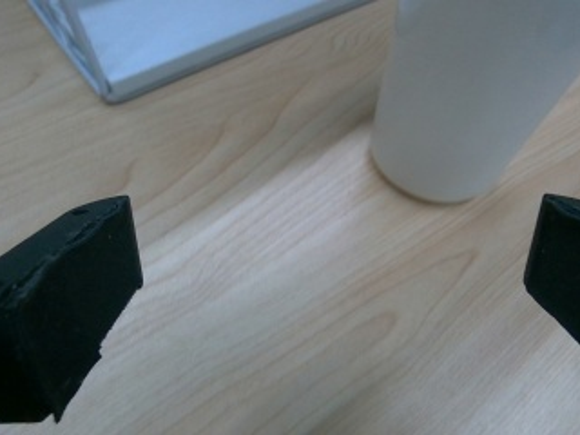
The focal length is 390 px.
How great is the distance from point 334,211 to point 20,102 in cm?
18.3

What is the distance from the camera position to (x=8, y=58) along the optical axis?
242mm

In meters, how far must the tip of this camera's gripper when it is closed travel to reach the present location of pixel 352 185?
0.08

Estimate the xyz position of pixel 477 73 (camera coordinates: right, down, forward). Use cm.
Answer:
(6.2, -4.8, 12.8)

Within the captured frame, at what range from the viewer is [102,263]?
0.07 m

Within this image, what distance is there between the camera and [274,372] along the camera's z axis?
14.5 cm

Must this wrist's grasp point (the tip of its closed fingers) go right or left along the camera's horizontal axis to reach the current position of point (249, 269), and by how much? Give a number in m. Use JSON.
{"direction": "left", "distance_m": 0.031}

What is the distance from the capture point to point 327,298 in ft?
0.53

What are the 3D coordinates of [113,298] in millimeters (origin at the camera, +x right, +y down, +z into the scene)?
(-34, 15, 76)

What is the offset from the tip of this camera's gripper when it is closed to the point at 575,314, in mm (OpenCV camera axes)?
(40, 16, -39)

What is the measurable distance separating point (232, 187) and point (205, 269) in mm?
43

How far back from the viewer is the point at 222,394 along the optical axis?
0.14 metres

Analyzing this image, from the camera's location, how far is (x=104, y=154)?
20.0 cm

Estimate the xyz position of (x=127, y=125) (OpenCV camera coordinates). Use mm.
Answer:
(-85, -48, 211)

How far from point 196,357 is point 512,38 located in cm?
15.0

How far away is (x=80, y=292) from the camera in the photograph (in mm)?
67

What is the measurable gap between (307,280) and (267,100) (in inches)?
4.38

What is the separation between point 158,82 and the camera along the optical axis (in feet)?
0.73

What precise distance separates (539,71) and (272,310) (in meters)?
0.13

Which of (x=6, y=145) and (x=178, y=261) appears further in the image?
(x=6, y=145)

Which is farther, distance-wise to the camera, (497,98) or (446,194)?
(446,194)

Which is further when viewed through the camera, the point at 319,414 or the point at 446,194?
the point at 446,194

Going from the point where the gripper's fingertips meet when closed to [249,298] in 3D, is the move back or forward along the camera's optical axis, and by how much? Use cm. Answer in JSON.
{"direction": "forward", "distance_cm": 4.9}

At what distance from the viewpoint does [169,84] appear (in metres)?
0.23

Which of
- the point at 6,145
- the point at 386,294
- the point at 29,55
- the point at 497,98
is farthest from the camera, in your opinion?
the point at 29,55

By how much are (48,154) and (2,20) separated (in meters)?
0.14

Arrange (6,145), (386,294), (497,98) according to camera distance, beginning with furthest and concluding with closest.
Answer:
1. (6,145)
2. (386,294)
3. (497,98)
